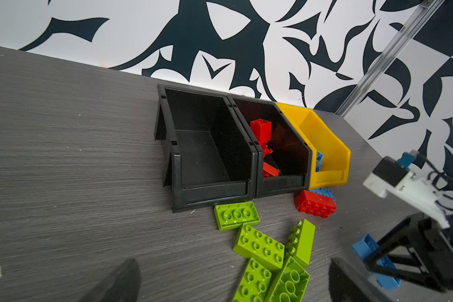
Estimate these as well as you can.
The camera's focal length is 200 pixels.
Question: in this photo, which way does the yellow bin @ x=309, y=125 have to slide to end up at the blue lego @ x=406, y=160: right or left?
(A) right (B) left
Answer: (A) right

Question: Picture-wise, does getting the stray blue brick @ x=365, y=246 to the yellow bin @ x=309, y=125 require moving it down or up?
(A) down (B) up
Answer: (B) up

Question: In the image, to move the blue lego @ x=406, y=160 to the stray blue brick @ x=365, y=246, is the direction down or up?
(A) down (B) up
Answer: (A) down

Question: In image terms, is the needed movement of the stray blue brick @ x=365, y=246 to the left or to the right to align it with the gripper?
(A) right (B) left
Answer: (B) left

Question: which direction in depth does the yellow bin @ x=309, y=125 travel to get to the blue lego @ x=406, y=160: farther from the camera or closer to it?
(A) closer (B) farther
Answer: (A) closer

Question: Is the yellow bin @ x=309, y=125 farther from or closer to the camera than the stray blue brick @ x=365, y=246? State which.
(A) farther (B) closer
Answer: (A) farther

